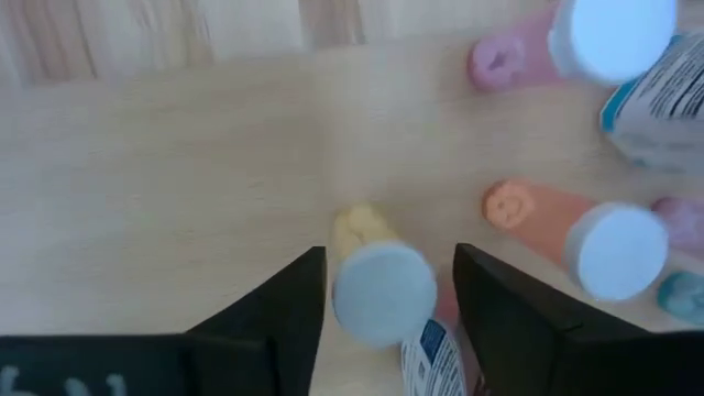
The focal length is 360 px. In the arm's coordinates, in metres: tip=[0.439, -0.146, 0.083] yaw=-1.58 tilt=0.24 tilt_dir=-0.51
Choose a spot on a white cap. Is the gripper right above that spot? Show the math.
White cap: pixel (378, 288)
Where the gripper would land: (392, 259)
Gap right in the picture ≈ -0.008 m
Gap up in the picture ≈ 0.000 m
Picture right, in the arm's axes = (cos(yaw), sin(yaw)) = (cos(-1.58), sin(-1.58)) = (-0.009, -1.000)
Picture up, in the arm's axes = (-sin(yaw), cos(yaw)) = (1.000, -0.009)
Move = gap right × picture right + gap up × picture up = -0.008 × (-0.009, -1.000) + 0.000 × (1.000, -0.009) = (0.000, 0.008) m
Target = tip + move = (0.439, -0.146) + (0.000, 0.008) = (0.439, -0.138) m
Distance to move = √(0.000² + 0.008²) = 0.008 m
Lined up (within 0.02 m)? 0.008 < 0.02, so yes
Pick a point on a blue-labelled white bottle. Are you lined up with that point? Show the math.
Blue-labelled white bottle: pixel (660, 99)
Where the gripper would land: (392, 259)
Gap right in the picture ≈ 0.098 m
Gap up in the picture ≈ 0.052 m
Picture right, in the arm's axes = (cos(yaw), sin(yaw)) = (cos(-1.58), sin(-1.58)) = (-0.009, -1.000)
Picture up, in the arm's axes = (-sin(yaw), cos(yaw)) = (1.000, -0.009)
Move = gap right × picture right + gap up × picture up = 0.098 × (-0.009, -1.000) + 0.052 × (1.000, -0.009) = (0.051, -0.098) m
Target = tip + move = (0.439, -0.146) + (0.051, -0.098) = (0.490, -0.244) m
Distance to move = √(0.051² + (-0.098)²) = 0.110 m
Lined up (within 0.02 m)? 0.110 ≥ 0.02, so no
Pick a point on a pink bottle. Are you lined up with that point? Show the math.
Pink bottle: pixel (572, 44)
Where the gripper would land: (392, 259)
Gap right in the picture ≈ 0.035 m
Gap up in the picture ≈ 0.058 m
Picture right, in the arm's axes = (cos(yaw), sin(yaw)) = (cos(-1.58), sin(-1.58)) = (-0.009, -1.000)
Picture up, in the arm's axes = (-sin(yaw), cos(yaw)) = (1.000, -0.009)
Move = gap right × picture right + gap up × picture up = 0.035 × (-0.009, -1.000) + 0.058 × (1.000, -0.009) = (0.058, -0.036) m
Target = tip + move = (0.439, -0.146) + (0.058, -0.036) = (0.497, -0.182) m
Distance to move = √(0.058² + (-0.036)²) = 0.068 m
Lined up (within 0.02 m)? 0.068 ≥ 0.02, so no
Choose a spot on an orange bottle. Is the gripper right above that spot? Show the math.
Orange bottle: pixel (572, 238)
Where the gripper would land: (392, 259)
Gap right in the picture ≈ 0.047 m
Gap up in the picture ≈ 0.010 m
Picture right, in the arm's axes = (cos(yaw), sin(yaw)) = (cos(-1.58), sin(-1.58)) = (-0.009, -1.000)
Picture up, in the arm's axes = (-sin(yaw), cos(yaw)) = (1.000, -0.009)
Move = gap right × picture right + gap up × picture up = 0.047 × (-0.009, -1.000) + 0.010 × (1.000, -0.009) = (0.010, -0.047) m
Target = tip + move = (0.439, -0.146) + (0.010, -0.047) = (0.449, -0.193) m
Distance to move = √(0.010² + (-0.047)²) = 0.048 m
Lined up (within 0.02 m)? 0.048 ≥ 0.02, so no
